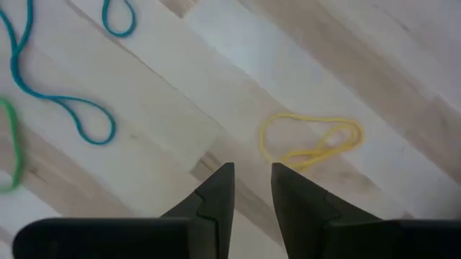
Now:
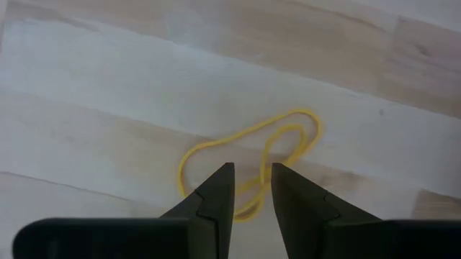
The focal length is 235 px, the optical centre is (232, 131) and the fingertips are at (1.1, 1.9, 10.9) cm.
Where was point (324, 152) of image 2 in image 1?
[357, 156]
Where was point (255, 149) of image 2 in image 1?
[316, 134]
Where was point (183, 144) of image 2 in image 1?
[272, 107]
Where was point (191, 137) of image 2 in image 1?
[281, 107]
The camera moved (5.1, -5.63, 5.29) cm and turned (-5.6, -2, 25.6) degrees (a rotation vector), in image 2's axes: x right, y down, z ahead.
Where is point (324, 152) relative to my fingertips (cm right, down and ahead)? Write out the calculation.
Same point in image 1: (357, 156)
Lens distortion: small
Corrected for the turn = (357, 156) rotated by (5.6, 2, -25.6) degrees = (362, 74)
Parallax in y = 74 - 152 = -78 px
Pixels from centre = 74 - 131 = -57 px
Depth = (focal length · move down - pixels from centre · move ahead) / parallax = (235 · (-5.63) - (-57) · 5.29) / (-78) = (-1323.05 - (-301.53)) / (-78) = -1021.52 / (-78) = 13.1 cm
Right of the camera = (x - centre x) · depth / focal length = (324 - 232) · 13.1 / 235 = 5.1 cm
Down from the camera = (y - centre y) · depth / focal length = (152 - 131) · 13.1 / 235 = 1.2 cm
From the fingertips = (right, down, depth) - fingertips = (5.1, 1.2, 13.1) - (1.1, 1.9, 10.9) = (4.0, -0.7, 2.2) cm
Would closing now pinch that exact spot? no
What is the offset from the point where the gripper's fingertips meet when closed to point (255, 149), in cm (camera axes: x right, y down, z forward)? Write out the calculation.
Same point in image 1: (316, 134)
Lens distortion: small
Corrected for the turn = (316, 134) rotated by (5.6, 2, -25.6) degrees = (314, 72)
Parallax in y = 72 - 149 = -77 px
Pixels from centre = 72 - 131 = -59 px
Depth = (focal length · move down - pixels from centre · move ahead) / parallax = (235 · (-5.63) - (-59) · 5.29) / (-77) = (-1323.05 - (-312.11)) / (-77) = -1010.94 / (-77) = 13.1 cm
Right of the camera = (x - centre x) · depth / focal length = (255 - 232) · 13.1 / 235 = 1.3 cm
Down from the camera = (y - centre y) · depth / focal length = (149 - 131) · 13.1 / 235 = 1.0 cm
From the fingertips = (right, down, depth) - fingertips = (1.3, 1.0, 13.1) - (1.1, 1.9, 10.9) = (0.2, -0.9, 2.2) cm
Would closing now pinch that exact spot? no
